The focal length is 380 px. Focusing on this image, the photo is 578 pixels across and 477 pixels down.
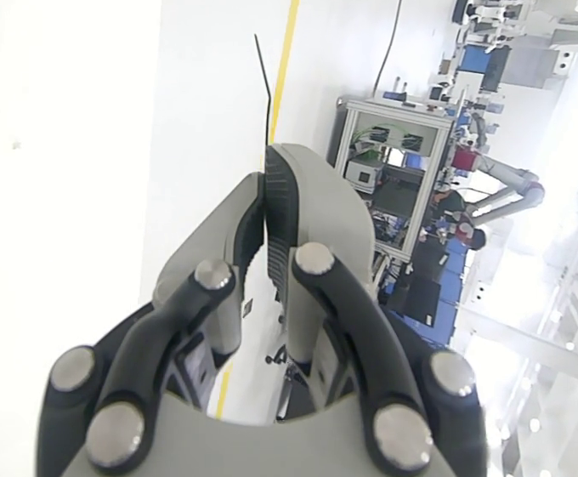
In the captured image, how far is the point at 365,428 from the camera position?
0.067 m

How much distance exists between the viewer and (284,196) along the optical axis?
0.109 metres

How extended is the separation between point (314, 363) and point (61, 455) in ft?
0.165

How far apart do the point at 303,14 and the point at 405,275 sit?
2.335 metres

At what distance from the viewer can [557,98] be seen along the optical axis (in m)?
5.572

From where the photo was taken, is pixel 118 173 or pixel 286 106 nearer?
pixel 118 173

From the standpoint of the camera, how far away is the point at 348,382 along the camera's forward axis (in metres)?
0.077

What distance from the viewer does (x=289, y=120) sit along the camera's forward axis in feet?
7.893

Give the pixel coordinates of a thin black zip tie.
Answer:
(266, 89)

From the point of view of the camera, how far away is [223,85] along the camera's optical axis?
1.673 metres

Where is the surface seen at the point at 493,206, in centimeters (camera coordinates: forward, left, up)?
(374.1, -194.2, 35.2)

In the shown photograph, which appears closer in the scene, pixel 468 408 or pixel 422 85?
pixel 468 408

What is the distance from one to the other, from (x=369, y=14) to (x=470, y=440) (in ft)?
11.767

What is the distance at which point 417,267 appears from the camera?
3.524 meters

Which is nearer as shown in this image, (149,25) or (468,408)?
(468,408)

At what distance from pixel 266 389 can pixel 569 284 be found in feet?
15.868

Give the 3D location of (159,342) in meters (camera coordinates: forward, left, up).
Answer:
(0.075, 0.025, -0.019)

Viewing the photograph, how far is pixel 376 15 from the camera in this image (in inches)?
123.61
